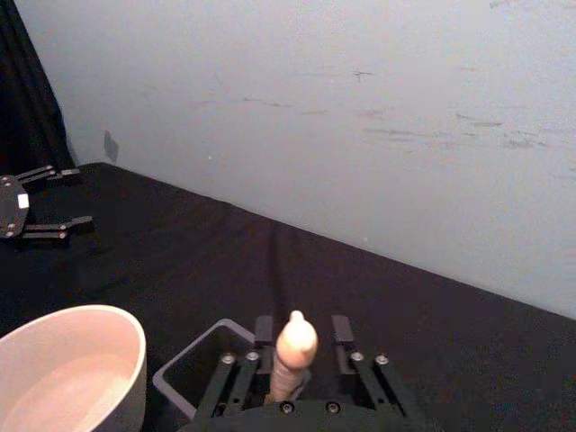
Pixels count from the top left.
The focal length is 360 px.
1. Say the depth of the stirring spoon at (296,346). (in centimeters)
roughly 13.7 centimeters
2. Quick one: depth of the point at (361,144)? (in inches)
roughly 16.2 inches
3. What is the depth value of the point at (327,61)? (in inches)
roughly 15.5 inches
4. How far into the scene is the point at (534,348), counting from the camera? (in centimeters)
roughly 31.8 centimeters
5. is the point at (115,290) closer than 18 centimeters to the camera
no
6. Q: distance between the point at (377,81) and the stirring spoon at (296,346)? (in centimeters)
roughly 31.3 centimeters
